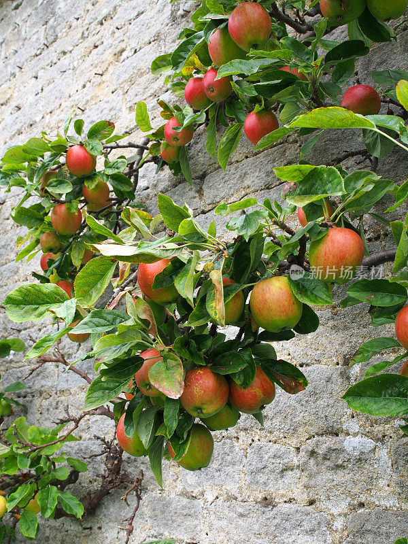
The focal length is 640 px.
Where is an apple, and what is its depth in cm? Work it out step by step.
Location: (336, 255)
Edges: (317, 276), (356, 232)
Size in pixels = sqrt((356 - 317)^2 + (276 - 232)^2) = 59 px
Actual size: about 7.2 cm
Distance from the camera = focal length * actual size / size in pixels = 640 * 7.2 / 59 = 78.1 cm
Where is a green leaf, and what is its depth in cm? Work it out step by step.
Location: (33, 301)
Edges: (5, 309), (65, 292)
Size in pixels = sqrt((65 - 5)^2 + (309 - 292)^2) = 62 px
Actual size: about 8.4 cm
Distance from the camera = focal length * actual size / size in pixels = 640 * 8.4 / 62 = 86.7 cm
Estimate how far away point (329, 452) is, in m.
1.053
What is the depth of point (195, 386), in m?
0.836
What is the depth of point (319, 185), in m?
0.771
